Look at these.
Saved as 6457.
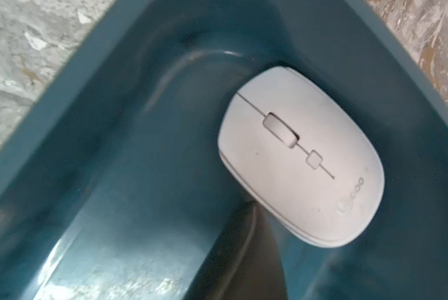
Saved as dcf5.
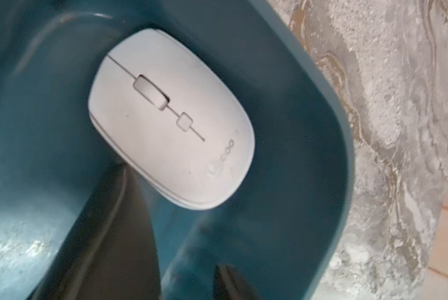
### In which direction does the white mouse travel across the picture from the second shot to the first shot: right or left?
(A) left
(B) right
B

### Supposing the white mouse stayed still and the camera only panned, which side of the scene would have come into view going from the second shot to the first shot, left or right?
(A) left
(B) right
A

